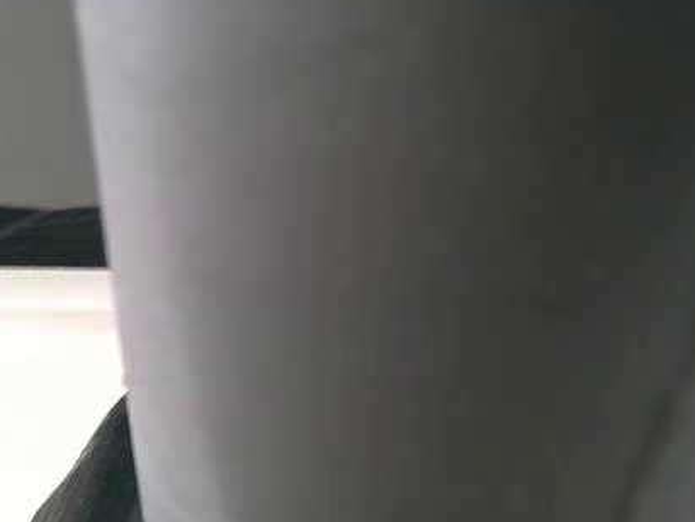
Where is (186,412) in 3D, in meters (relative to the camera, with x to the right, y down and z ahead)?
(-0.015, 0.014, 0.061)

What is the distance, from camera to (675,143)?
0.048 meters

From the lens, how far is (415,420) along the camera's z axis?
55mm

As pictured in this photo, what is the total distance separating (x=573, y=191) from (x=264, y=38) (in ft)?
0.076

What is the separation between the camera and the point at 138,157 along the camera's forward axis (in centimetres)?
5.0

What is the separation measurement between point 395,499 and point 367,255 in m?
0.022

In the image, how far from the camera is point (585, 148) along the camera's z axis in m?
0.047

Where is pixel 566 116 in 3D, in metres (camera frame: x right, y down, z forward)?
(0.014, -0.009, 0.047)

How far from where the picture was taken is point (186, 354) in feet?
0.191

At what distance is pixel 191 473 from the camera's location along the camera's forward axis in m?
0.062

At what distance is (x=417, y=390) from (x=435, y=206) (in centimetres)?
1.5

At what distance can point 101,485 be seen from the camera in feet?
0.225

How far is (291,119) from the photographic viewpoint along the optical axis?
0.049 meters

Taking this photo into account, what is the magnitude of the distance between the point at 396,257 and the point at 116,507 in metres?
0.041

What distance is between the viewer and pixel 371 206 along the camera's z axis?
0.164 ft

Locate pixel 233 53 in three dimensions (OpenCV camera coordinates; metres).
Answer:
(-0.008, -0.014, 0.046)

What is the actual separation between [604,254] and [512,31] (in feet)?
0.054

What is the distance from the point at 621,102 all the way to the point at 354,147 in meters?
0.017
